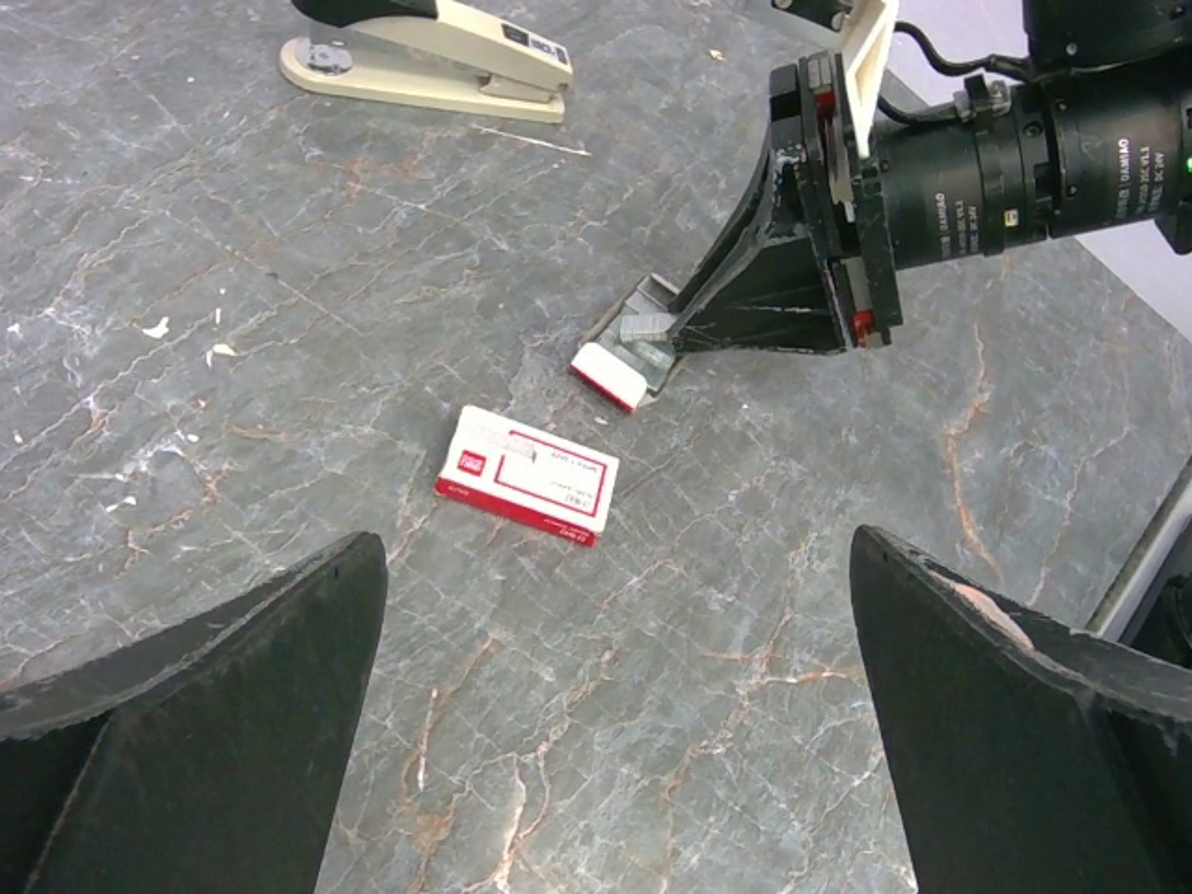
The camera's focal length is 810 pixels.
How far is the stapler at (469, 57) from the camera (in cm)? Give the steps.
Actual size ≈ 14.2 cm
Edge pixels: (307, 36), (573, 72)
Size in the image = √((573 − 307)² + (72 − 36)²) = 268 px
Distance from the camera = focal length × actual size / size in the image = 810 × 14.2 / 268 = 42.9 cm
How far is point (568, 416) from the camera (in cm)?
36.2
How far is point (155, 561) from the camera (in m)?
0.27
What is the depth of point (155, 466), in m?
0.29
